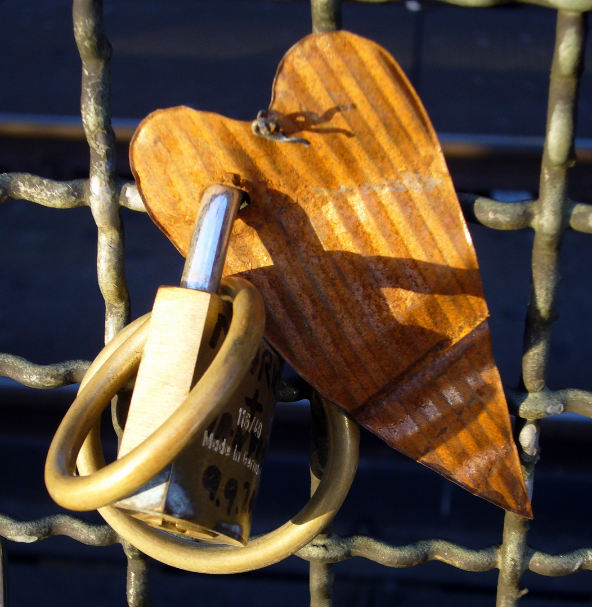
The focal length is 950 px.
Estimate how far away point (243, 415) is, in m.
0.151
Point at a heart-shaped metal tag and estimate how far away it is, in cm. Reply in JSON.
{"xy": [352, 253], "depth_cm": 15.7}
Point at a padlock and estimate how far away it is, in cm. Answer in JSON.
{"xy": [171, 377], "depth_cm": 14.2}
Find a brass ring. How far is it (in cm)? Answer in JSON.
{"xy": [219, 554], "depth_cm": 16.5}
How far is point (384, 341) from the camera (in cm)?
16.2
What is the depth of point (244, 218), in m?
0.156
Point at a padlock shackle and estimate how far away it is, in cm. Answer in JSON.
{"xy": [211, 238], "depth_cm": 14.7}
